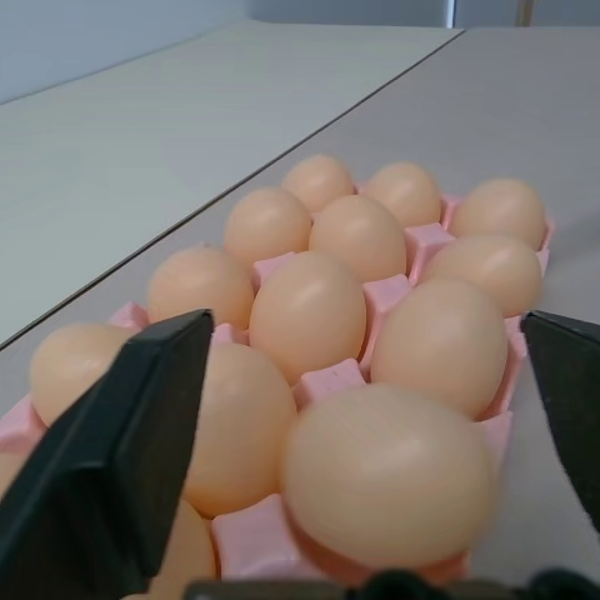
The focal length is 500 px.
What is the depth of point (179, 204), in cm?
31.5
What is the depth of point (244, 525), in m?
0.11
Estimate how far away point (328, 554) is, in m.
0.10
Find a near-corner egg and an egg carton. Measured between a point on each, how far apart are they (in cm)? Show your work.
Near-corner egg: pixel (355, 230), depth ~ 18.4 cm
Egg carton: pixel (261, 544), depth ~ 10.5 cm
Difference in the image plane ~ 8.3 cm
Depth difference = 18.4 - 10.5 = 7.9 cm
Distance = sqrt(difference in the image plane**2 + depth difference**2) = sqrt(8.3**2 + 7.9**2) = 11.5 cm
